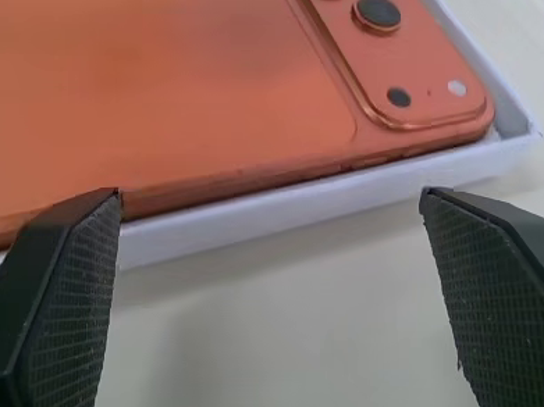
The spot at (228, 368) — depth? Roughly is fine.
The spot at (228, 368) sits about 5 in away.
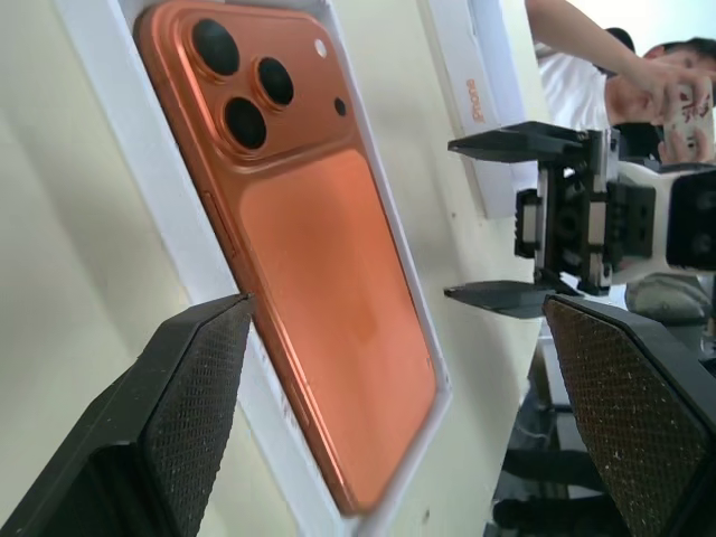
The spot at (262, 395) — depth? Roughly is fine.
The spot at (262, 395) sits about 5 in away.
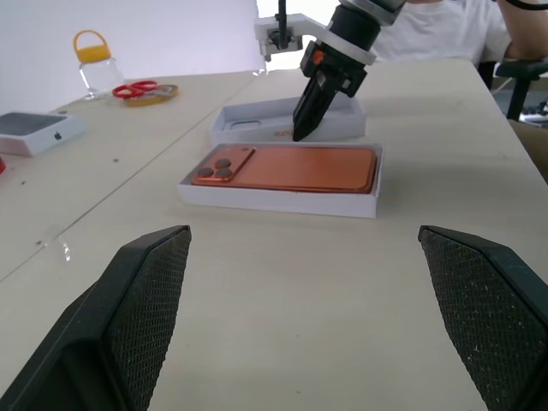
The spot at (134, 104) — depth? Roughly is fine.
The spot at (134, 104) sits about 25 in away.
